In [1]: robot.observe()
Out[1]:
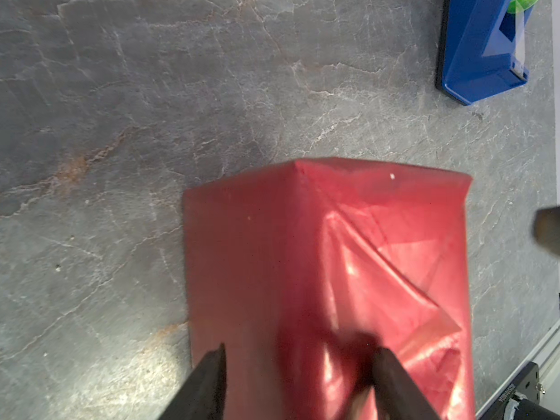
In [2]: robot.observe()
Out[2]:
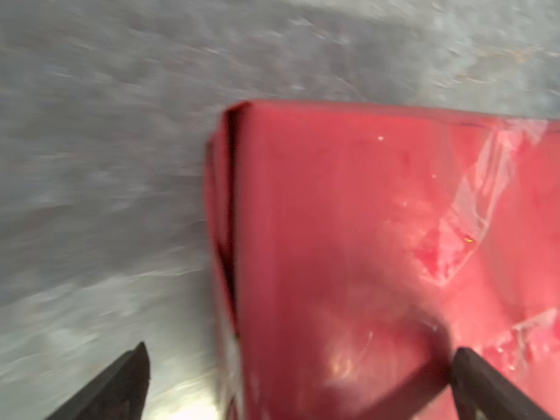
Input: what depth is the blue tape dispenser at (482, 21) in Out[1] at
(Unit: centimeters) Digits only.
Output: 28.2
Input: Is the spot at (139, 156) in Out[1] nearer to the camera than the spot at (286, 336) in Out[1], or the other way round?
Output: spot at (286, 336) in Out[1]
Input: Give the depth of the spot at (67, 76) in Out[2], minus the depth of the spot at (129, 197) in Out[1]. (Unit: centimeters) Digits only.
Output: -5.3
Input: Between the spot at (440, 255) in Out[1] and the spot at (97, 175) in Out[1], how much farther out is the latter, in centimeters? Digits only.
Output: 5.4
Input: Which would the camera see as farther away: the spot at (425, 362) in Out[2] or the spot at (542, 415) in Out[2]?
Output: spot at (425, 362) in Out[2]
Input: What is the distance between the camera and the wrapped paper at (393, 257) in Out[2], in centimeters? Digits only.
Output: 9.2
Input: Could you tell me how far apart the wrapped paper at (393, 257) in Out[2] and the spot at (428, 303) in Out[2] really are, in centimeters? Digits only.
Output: 1.9
